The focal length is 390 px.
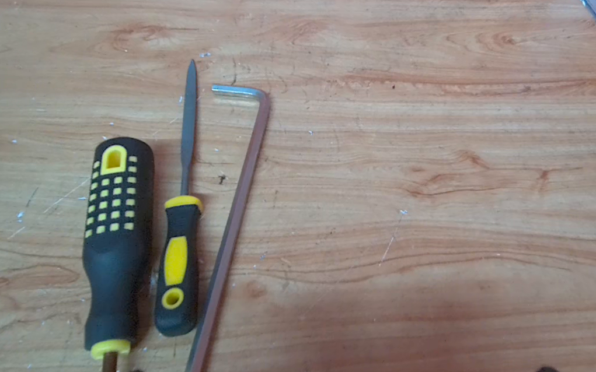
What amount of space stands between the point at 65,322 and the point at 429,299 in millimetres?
159

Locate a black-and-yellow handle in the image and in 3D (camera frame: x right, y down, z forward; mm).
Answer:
(180,263), at (-49, 31, 178)

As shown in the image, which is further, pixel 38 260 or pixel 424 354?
pixel 38 260

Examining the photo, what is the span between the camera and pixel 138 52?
0.286m

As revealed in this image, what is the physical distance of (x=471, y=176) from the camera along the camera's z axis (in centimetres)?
21.5

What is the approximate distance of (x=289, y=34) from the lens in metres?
0.295

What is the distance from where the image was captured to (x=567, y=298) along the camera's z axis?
0.572 ft

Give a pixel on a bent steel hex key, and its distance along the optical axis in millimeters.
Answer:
(233, 223), 200 millimeters

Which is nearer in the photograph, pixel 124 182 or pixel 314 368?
pixel 314 368

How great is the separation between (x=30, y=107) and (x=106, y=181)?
112mm

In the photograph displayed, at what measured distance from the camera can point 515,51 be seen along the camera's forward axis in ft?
0.909

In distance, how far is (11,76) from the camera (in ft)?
0.903

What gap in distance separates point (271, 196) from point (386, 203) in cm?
6.2

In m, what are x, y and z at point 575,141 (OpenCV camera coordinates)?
(0.175, -0.026, 0.227)

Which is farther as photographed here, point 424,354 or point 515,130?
point 515,130

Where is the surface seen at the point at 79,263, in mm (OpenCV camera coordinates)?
(-100, 33, 198)

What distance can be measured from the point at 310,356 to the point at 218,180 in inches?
3.91

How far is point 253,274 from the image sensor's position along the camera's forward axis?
0.189 m

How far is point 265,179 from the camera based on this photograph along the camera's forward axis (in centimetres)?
21.9
